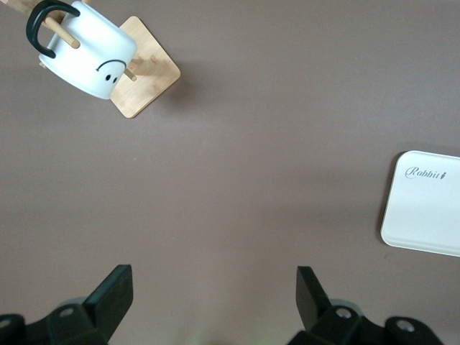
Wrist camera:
[request] How far ahead, along the approach direction, is the black handle at <32, 26> from the gripper fingers?
1) 0.158m 2) 0.343m 3) 1.617m 4) 0.744m
[reply] 1) 0.158m
[request] The cup at <93, 67>: nearer than 0.56m to the end effector's fingertips?
1) Yes 2) No
[reply] 1) Yes
[request] Relative to the gripper, is the black handle at <32, 26> on the left?
1) No 2) Yes
[reply] 2) Yes
[request] I'm the arm. In my wrist camera, how far is the black handle at <32, 26> above or below where I'm pointing?
1) 0.212m down 2) 0.212m up
[reply] 2) 0.212m up
